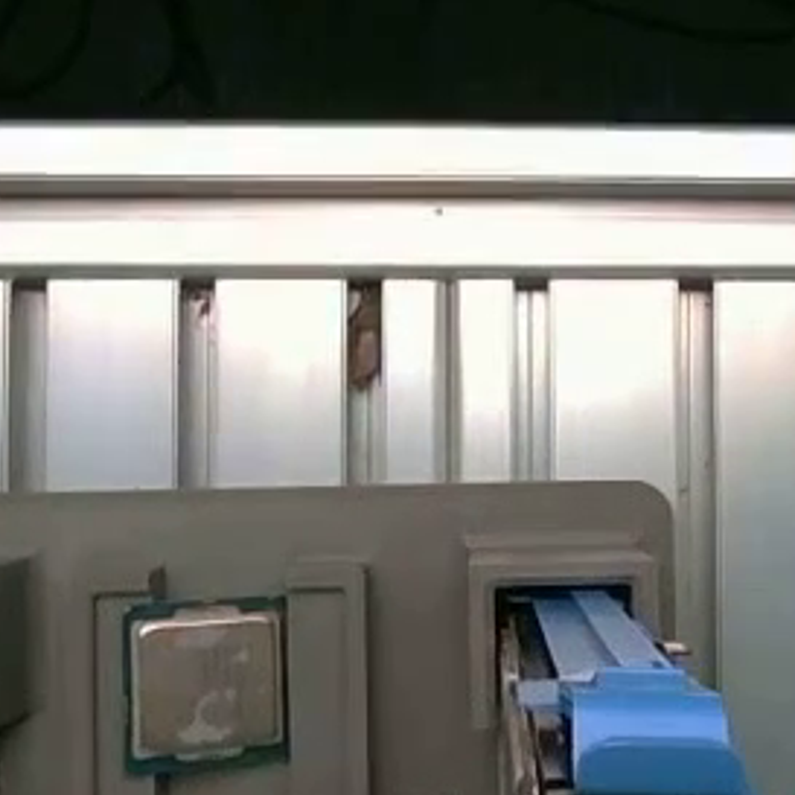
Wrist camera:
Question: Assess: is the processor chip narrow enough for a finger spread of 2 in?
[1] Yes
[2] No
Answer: [1]

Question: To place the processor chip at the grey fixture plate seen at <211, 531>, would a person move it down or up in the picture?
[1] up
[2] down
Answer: [1]

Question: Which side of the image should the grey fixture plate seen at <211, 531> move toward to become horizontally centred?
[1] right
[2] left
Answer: [1]

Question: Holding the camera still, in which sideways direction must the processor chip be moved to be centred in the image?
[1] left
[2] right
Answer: [2]

